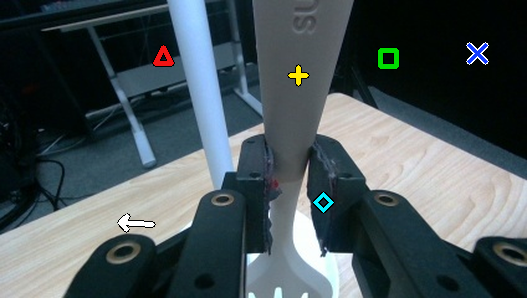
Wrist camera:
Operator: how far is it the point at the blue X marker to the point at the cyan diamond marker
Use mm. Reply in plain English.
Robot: Roughly 1445 millimeters in a straight line.
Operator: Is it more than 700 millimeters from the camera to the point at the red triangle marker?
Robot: Yes.
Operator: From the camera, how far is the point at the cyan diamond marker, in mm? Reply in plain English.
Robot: I'd estimate 84 millimeters.
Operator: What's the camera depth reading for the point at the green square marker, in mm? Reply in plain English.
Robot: Depth: 1486 millimeters.
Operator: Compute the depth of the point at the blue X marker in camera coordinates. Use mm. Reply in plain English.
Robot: It's 1137 millimeters away.
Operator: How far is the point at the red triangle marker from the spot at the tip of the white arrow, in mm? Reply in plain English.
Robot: That's roughly 1363 millimeters.
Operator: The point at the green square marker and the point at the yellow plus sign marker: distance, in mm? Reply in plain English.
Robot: My estimate is 1649 millimeters.
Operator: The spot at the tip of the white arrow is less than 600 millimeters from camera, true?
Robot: Yes.
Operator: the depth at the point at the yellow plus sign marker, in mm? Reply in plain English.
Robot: Around 68 millimeters.
